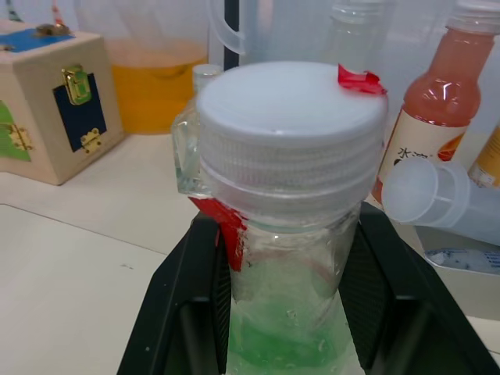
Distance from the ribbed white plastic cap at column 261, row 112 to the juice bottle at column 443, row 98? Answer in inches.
10.9 inches

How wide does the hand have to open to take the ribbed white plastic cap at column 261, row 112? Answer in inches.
1.4 inches

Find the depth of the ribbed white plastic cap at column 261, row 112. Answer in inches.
2.3 inches

